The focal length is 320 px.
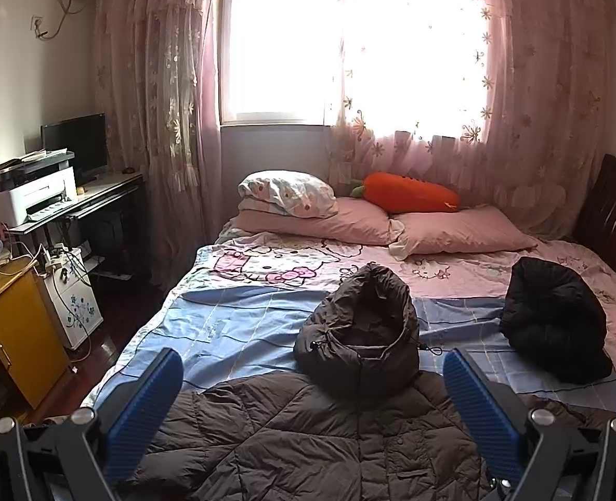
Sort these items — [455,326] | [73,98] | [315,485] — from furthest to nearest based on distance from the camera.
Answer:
1. [73,98]
2. [455,326]
3. [315,485]

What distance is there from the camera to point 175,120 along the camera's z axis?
144.7 centimetres

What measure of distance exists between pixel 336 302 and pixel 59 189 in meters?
1.34

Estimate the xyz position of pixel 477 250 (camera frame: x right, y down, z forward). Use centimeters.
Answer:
(72.3, -0.4, 123.2)

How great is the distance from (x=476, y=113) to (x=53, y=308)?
2.25 meters

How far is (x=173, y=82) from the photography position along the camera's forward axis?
136.3cm

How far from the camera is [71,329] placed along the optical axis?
4.021ft

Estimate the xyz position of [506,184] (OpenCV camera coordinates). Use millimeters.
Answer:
(1067, -362, 1464)

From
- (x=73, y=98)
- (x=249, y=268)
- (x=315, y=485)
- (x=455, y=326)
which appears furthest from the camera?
(x=73, y=98)

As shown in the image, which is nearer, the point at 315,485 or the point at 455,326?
the point at 315,485

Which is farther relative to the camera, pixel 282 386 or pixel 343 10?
pixel 343 10

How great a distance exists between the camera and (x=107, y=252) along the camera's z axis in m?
1.71

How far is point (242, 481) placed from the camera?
0.41 m

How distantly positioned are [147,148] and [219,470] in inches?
65.80

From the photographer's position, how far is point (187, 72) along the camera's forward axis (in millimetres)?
1366

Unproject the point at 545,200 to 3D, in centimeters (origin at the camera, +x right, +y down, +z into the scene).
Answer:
(132.7, -29.1, 141.8)

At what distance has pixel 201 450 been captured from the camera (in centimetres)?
44.0

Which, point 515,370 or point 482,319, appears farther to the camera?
point 482,319

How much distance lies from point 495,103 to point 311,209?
3.623 feet

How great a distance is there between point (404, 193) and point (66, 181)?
5.337 ft

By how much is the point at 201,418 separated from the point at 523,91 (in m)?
1.88

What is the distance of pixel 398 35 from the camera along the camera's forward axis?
1.23 metres

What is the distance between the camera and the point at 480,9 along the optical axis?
1094mm
